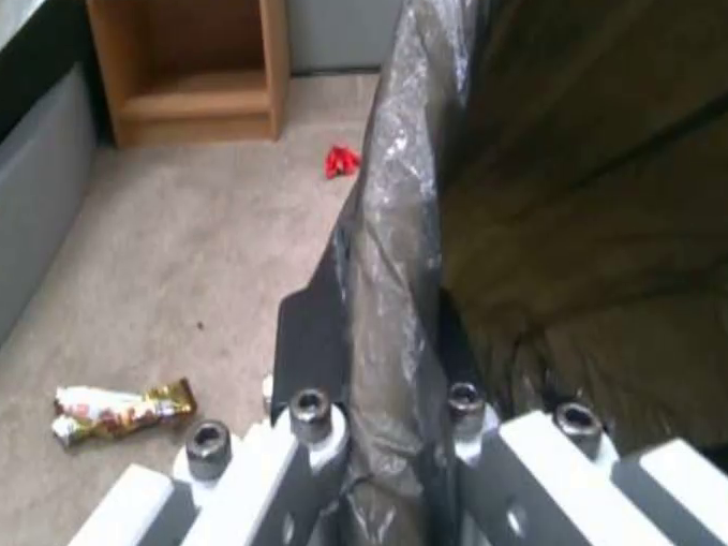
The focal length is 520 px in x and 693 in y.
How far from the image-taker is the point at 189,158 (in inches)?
47.89

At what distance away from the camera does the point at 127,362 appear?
77.9 centimetres

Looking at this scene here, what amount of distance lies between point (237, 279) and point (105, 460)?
336mm

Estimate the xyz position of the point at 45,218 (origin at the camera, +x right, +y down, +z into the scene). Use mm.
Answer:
(-586, -76, 922)

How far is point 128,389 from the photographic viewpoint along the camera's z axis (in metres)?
0.741

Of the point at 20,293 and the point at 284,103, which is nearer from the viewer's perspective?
the point at 20,293

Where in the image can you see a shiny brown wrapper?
(120, 409)

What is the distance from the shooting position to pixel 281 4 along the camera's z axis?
1.342 m

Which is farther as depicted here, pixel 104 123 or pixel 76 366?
pixel 104 123

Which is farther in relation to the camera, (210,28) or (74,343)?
(210,28)

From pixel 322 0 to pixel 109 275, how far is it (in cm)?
84.5

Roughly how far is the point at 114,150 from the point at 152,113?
11.9 centimetres

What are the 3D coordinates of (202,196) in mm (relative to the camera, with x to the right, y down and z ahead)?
(-346, -123, 1105)

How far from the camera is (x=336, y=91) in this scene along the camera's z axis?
57.20 inches

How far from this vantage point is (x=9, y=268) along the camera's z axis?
2.682ft

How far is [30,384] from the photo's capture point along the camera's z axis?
74.1cm

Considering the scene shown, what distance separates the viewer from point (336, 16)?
4.817 feet

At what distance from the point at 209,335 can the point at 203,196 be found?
355mm
